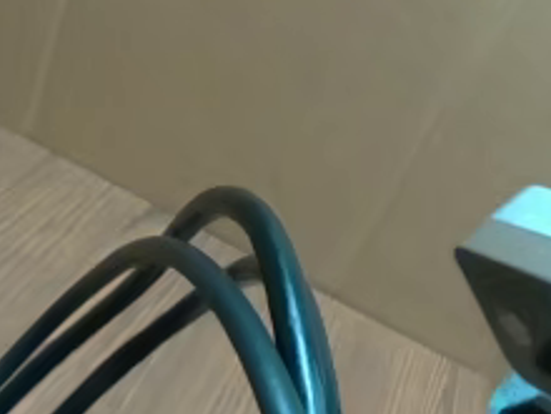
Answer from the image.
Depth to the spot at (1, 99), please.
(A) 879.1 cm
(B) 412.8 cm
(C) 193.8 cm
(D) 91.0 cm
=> D
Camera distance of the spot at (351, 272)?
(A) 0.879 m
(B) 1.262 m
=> A
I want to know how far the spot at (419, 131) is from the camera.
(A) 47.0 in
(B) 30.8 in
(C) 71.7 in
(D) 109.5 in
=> B
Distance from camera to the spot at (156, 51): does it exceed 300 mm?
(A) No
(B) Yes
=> B
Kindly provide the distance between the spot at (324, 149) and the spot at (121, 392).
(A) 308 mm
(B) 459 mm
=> A
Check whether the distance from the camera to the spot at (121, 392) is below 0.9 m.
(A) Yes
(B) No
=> A
